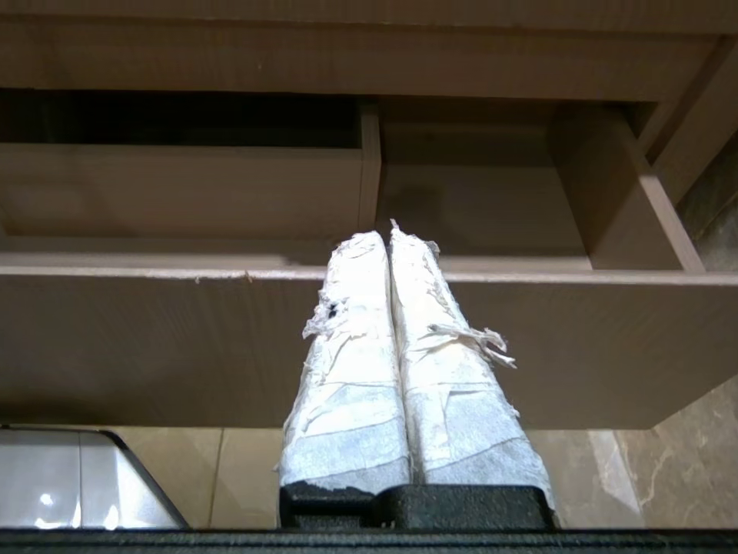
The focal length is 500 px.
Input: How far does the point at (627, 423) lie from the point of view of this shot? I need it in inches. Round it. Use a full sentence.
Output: Relative to the camera, the point at (627, 423) sits at a depth of 21 in.
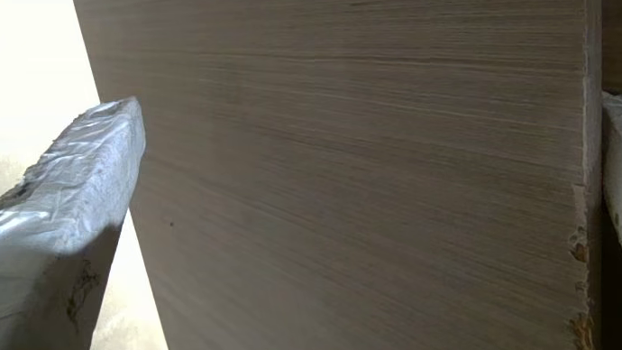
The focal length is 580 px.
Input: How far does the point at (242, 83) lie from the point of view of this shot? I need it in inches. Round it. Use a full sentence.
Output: Relative to the camera, the point at (242, 83) sits at a depth of 7 in.
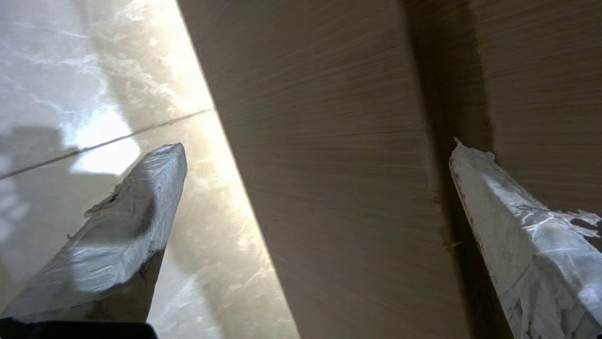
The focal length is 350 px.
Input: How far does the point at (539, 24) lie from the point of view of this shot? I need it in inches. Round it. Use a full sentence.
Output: Relative to the camera, the point at (539, 24) sits at a depth of 5 in.
